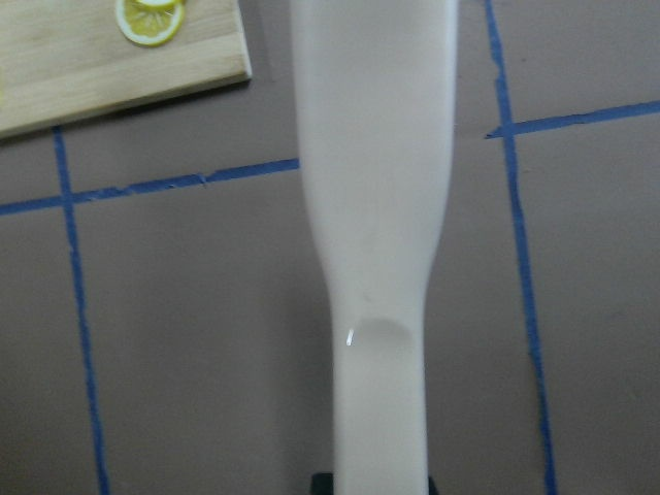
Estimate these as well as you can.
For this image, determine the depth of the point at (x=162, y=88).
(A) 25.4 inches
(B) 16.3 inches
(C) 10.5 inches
B
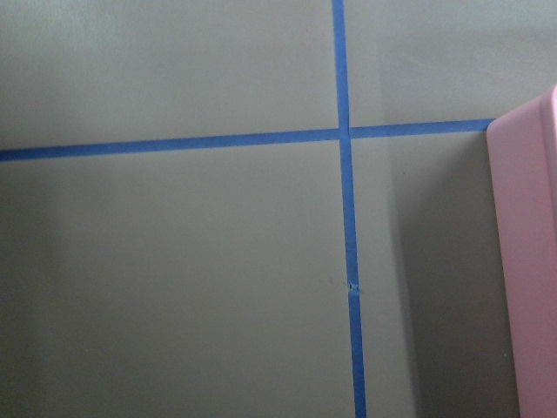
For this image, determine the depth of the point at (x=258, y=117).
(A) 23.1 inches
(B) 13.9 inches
B
